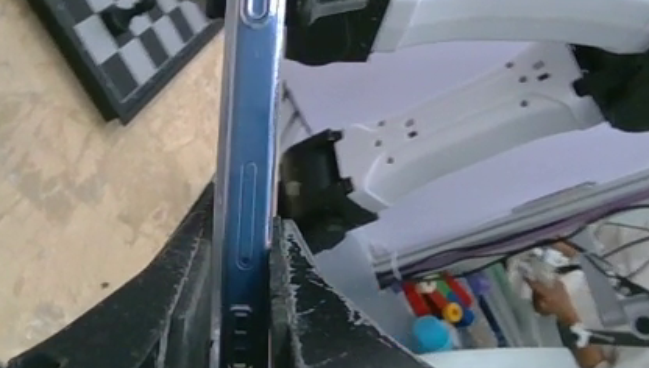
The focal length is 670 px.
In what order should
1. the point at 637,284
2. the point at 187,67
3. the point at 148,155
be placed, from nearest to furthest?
the point at 148,155
the point at 187,67
the point at 637,284

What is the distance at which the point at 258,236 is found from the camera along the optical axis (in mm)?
120

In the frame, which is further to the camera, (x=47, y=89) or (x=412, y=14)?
(x=47, y=89)

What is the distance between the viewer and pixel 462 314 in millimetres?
1093

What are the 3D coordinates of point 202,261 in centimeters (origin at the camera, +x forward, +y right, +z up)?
(11.5, -2.1, -1.3)

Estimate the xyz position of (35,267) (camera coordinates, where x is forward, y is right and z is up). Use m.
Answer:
(0.426, -0.187, -0.054)

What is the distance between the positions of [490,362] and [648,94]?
501mm

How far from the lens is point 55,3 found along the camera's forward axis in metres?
0.491

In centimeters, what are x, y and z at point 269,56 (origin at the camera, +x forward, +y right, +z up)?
(11.8, -1.0, 2.3)

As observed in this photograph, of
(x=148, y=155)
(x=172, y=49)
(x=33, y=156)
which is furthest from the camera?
(x=172, y=49)

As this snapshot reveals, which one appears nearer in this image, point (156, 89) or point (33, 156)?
point (33, 156)

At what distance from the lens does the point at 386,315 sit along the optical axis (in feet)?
3.039

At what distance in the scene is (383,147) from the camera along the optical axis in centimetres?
54.4

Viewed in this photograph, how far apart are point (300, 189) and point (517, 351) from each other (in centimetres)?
46.9

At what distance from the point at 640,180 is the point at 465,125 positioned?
0.418m

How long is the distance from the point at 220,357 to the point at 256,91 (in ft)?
0.155

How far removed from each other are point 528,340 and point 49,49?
4.359 feet

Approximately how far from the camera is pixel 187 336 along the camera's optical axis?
0.094m

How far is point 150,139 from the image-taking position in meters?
0.584

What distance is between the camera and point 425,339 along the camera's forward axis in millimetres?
965

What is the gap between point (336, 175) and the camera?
56.2cm

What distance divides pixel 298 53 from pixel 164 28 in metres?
0.326
